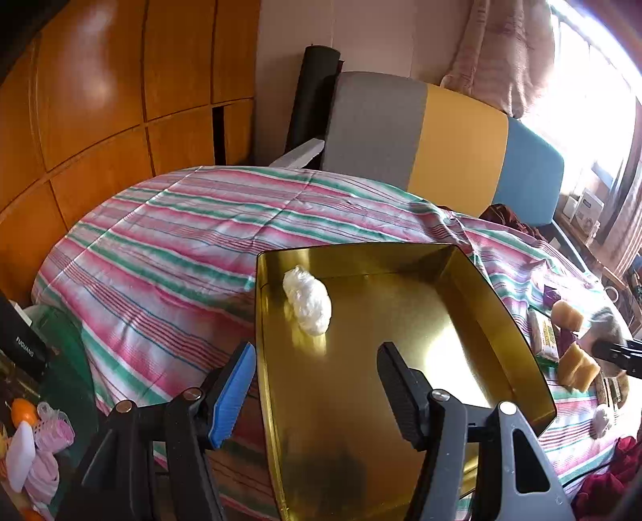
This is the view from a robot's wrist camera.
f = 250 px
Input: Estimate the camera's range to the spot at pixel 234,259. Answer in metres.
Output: around 0.34 m
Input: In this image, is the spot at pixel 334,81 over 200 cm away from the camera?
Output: no
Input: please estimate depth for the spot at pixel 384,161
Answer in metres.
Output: around 0.90 m
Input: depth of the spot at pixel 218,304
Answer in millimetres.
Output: around 277 mm
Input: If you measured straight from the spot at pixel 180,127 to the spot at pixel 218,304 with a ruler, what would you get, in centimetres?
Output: around 86 cm
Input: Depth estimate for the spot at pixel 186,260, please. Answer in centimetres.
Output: around 33 cm
